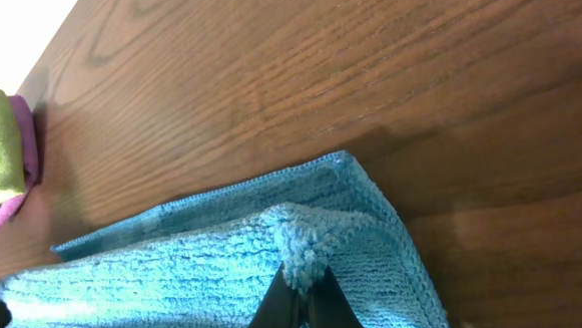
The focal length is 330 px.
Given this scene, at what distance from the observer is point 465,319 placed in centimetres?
10.0

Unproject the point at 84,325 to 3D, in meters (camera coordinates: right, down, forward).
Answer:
(-0.127, 0.099, 0.201)

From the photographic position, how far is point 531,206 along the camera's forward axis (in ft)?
0.303

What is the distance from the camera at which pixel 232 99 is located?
0.183 metres

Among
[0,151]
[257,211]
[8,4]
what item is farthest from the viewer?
[8,4]

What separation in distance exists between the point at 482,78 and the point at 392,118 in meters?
0.032

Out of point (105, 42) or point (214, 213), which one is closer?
point (214, 213)

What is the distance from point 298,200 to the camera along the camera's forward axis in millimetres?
140

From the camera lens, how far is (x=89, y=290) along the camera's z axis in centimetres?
19.5

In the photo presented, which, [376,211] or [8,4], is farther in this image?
[8,4]

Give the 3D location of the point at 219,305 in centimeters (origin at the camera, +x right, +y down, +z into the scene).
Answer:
(-3.1, 6.2, 14.2)

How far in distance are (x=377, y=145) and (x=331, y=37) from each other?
56mm

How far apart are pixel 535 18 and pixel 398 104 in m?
0.048

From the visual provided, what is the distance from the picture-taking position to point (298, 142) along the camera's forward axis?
0.150 m

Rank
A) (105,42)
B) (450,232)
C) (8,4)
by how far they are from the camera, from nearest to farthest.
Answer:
1. (450,232)
2. (105,42)
3. (8,4)

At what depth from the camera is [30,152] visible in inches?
15.65

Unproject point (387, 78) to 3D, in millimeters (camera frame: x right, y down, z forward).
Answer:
(38, -33, 126)

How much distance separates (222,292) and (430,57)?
125 mm

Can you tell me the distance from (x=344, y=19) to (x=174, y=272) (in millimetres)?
139

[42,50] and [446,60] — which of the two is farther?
[42,50]

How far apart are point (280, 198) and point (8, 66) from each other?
58.0 centimetres

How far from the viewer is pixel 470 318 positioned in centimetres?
9.9

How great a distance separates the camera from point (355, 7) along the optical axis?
0.139 m
